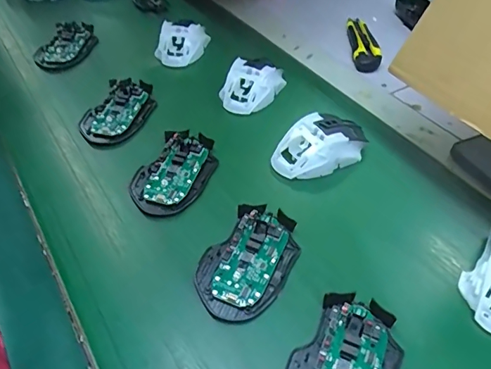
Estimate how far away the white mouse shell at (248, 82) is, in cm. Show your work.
Edge pixels: (223, 85), (285, 85)
Real size ≈ 8.2 cm
Apparent size = 285 - 223 = 62 px
Focal length ≈ 440 px
Depth = focal length * real size / apparent size = 440 * 8.2 / 62 = 58.2 cm
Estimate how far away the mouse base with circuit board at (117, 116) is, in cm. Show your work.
Edge pixels: (142, 80), (94, 145)
Real size ≈ 10.1 cm
Apparent size = sqrt((142 - 94)^2 + (145 - 80)^2) = 81 px
Depth = focal length * real size / apparent size = 440 * 10.1 / 81 = 54.9 cm
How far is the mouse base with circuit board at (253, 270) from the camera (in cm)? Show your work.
Edge pixels: (285, 214), (211, 315)
Real size ≈ 11.2 cm
Apparent size = sqrt((285 - 211)^2 + (315 - 214)^2) = 125 px
Depth = focal length * real size / apparent size = 440 * 11.2 / 125 = 39.4 cm
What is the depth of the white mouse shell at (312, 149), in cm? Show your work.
Edge pixels: (271, 166), (361, 127)
Real size ≈ 10.9 cm
Apparent size = sqrt((361 - 271)^2 + (166 - 127)^2) = 98 px
Depth = focal length * real size / apparent size = 440 * 10.9 / 98 = 48.9 cm
